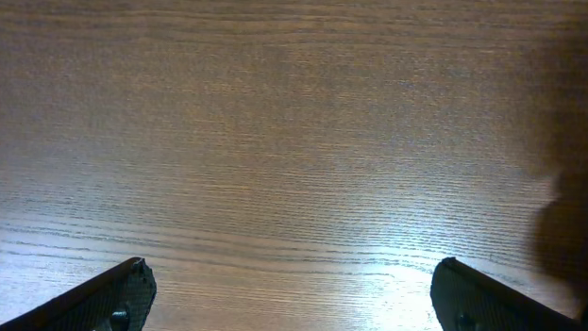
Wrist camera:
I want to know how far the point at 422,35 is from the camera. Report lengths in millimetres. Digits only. 195
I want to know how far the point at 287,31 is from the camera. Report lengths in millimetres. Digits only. 197
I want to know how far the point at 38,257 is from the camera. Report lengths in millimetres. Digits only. 245
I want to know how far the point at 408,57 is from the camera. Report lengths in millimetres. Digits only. 199
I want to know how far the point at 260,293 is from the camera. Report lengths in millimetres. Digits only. 246
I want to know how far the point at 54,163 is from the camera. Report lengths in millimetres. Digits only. 224
